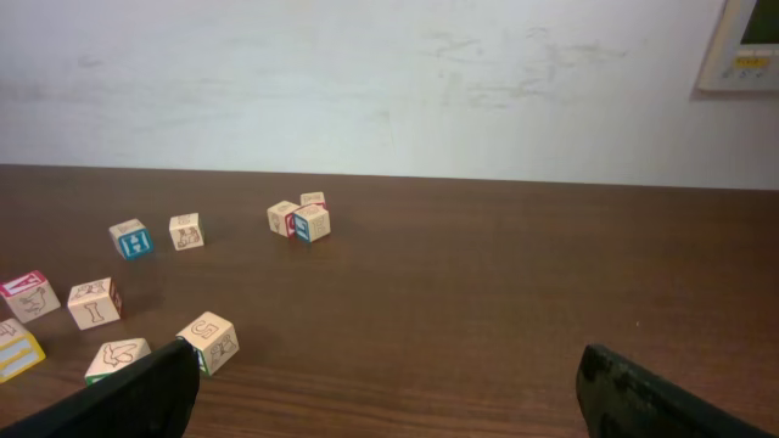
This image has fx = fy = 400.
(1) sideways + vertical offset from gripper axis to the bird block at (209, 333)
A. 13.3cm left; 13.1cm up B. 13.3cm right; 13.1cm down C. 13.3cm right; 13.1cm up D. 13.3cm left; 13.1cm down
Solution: D
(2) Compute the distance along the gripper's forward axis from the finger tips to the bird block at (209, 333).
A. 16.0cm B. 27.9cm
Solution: A
